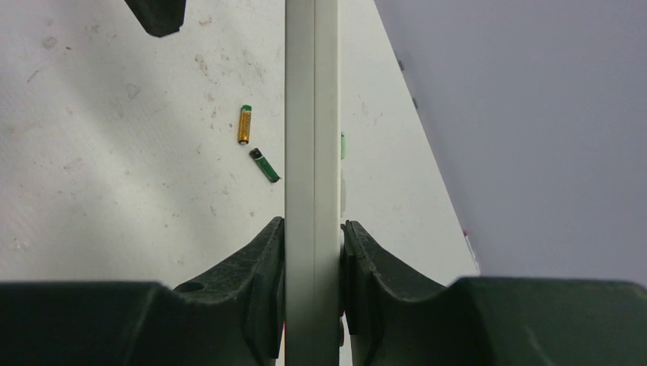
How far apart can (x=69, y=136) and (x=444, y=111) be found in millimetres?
684

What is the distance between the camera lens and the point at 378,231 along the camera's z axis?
512 mm

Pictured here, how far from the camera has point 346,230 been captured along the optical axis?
12.4cm

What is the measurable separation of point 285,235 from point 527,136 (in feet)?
2.306

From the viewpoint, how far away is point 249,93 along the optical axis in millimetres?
371

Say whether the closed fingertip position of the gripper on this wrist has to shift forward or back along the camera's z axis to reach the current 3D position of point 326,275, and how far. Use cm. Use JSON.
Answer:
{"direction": "back", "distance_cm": 3.8}

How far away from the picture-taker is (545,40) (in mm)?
577

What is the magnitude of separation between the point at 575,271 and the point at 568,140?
11.88 inches

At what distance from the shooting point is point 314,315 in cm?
11.1

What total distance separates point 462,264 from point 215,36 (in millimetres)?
678

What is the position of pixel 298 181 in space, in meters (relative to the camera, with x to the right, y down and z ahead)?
(-0.007, 0.000, 0.110)

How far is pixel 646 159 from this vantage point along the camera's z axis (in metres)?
0.568

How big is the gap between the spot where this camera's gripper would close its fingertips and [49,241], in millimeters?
188

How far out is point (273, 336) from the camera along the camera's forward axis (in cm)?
9.4

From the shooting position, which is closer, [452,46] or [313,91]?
[313,91]

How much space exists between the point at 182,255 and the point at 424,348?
272 millimetres

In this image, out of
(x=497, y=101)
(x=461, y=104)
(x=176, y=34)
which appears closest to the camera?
(x=176, y=34)

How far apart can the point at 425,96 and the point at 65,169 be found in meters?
0.684

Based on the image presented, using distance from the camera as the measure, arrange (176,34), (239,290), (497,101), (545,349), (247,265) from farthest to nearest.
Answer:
(497,101)
(176,34)
(247,265)
(239,290)
(545,349)

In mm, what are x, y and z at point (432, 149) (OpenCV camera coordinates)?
(265, -78, 789)

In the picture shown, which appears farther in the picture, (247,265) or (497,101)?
(497,101)

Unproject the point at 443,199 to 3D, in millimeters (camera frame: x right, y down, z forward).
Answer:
(274, 38, 739)

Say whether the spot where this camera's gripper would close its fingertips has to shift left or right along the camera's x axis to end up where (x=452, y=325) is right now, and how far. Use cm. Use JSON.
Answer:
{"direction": "right", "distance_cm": 1.7}

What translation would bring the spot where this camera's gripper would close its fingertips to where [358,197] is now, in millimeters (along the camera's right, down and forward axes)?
(58, 4, 340)

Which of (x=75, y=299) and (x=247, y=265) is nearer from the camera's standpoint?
(x=75, y=299)

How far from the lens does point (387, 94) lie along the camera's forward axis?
63.1 cm

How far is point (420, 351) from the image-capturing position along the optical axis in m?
0.045
